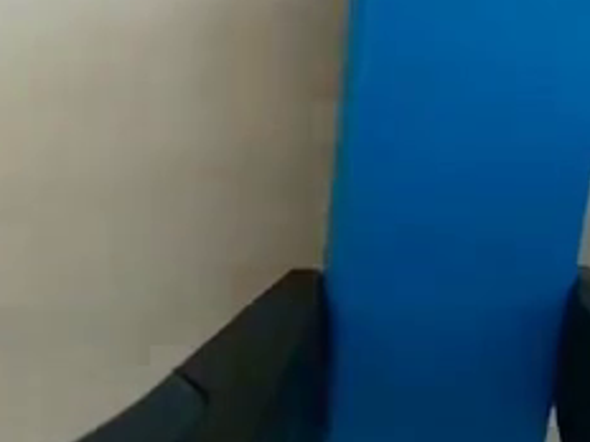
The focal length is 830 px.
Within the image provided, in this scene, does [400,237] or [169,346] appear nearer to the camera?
[400,237]

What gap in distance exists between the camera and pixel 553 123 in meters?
0.088

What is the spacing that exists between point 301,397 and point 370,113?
0.031 meters

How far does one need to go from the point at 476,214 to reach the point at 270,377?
0.104 feet

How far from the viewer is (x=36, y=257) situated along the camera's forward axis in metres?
0.118

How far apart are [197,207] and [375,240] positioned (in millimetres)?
31

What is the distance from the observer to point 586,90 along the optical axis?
87 mm

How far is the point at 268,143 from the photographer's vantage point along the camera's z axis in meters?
0.112

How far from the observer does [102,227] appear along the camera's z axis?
116mm

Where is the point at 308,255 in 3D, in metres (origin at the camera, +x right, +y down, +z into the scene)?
(0.002, 0.005, 0.118)

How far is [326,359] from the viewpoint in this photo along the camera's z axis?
0.096 meters

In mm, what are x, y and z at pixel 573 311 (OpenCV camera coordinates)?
(31, 10, 91)

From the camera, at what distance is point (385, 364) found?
3.84 inches

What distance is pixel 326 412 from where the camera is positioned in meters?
0.098

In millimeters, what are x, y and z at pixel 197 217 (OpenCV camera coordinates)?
(-13, -1, 116)

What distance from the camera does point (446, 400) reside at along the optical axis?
0.099m

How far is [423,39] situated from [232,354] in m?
0.038

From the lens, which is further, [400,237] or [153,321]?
[153,321]

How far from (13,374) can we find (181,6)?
2.33 inches
